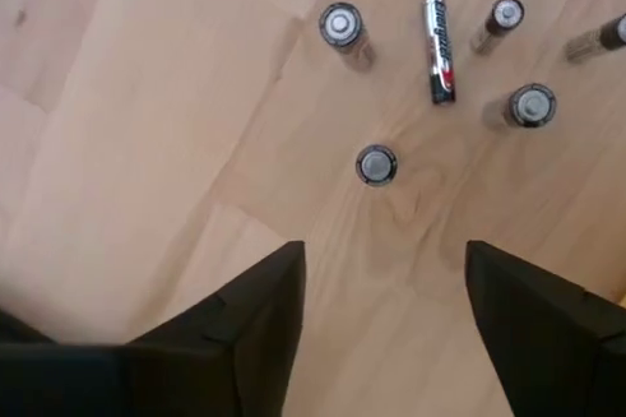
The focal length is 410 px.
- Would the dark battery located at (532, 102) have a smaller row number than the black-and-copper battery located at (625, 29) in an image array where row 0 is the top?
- No.
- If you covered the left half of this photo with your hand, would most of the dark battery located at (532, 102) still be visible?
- Yes.
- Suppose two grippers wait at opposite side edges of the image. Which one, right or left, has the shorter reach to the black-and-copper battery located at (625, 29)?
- Right.
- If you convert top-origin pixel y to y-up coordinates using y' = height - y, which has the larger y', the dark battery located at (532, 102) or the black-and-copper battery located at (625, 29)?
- The black-and-copper battery.
